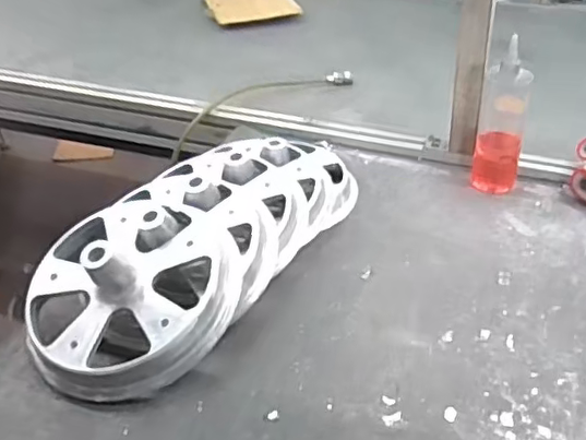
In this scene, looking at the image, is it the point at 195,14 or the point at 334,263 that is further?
the point at 195,14

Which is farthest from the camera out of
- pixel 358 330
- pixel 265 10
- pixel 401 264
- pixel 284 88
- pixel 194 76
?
pixel 265 10

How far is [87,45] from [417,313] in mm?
1038

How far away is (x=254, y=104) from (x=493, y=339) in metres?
0.58

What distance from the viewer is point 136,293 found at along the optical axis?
0.61m

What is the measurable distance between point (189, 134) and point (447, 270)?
50.7 centimetres

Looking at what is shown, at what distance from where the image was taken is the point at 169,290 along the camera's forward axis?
65.3cm

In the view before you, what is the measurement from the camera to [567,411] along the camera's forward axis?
0.54 metres

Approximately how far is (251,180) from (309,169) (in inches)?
3.43

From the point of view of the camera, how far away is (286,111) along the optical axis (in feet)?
3.34

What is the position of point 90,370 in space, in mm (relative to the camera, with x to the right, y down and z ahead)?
(-174, 132, 576)

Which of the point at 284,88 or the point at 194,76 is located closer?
the point at 284,88

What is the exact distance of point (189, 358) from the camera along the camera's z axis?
0.58 meters

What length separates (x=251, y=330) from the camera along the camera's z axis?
0.65 m

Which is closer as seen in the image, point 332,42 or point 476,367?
point 476,367

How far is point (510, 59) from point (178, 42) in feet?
2.72

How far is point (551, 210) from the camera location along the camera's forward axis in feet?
2.55

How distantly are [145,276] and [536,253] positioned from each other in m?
0.44

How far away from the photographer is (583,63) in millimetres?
1143

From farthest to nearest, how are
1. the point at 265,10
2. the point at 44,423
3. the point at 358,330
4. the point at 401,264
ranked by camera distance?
1. the point at 265,10
2. the point at 401,264
3. the point at 358,330
4. the point at 44,423

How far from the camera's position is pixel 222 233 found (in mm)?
643

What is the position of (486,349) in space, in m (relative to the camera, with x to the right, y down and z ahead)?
(0.193, 0.130, 0.602)

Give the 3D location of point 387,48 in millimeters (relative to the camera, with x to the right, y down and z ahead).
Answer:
(201, -360, 1306)
